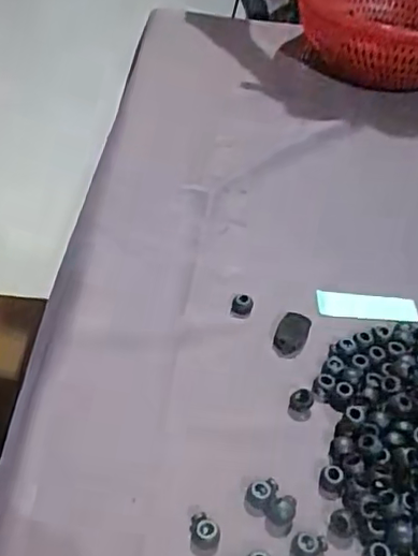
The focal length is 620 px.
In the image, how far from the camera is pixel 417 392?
402mm

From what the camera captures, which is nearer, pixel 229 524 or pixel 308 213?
pixel 229 524

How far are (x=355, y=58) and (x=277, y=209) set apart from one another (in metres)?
0.256

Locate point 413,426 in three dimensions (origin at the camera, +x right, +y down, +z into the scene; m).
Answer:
(0.130, 0.095, 0.391)

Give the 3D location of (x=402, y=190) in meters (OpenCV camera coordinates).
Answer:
(0.182, -0.082, 0.588)

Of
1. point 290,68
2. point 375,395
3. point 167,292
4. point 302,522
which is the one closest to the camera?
point 302,522

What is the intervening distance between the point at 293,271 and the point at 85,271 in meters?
0.167

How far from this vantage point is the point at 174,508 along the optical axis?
0.355 metres

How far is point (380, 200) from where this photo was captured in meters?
0.576

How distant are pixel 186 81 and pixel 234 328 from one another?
45.1cm

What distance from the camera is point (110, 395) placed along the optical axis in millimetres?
409

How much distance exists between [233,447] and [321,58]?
54.8cm

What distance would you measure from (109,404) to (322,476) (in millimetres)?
143

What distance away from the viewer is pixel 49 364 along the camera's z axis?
1.414 ft

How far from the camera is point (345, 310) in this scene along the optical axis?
1.609 feet

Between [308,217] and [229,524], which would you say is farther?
[308,217]

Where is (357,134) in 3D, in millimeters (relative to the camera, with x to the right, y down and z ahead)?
(157, -152, 668)

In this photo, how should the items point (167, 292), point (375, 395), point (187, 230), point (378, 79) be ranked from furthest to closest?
1. point (378, 79)
2. point (187, 230)
3. point (167, 292)
4. point (375, 395)

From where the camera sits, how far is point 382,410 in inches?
15.79

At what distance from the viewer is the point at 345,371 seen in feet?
1.400

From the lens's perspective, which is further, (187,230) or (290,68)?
(290,68)

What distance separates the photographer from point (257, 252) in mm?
523

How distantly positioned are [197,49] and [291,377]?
1.760 feet
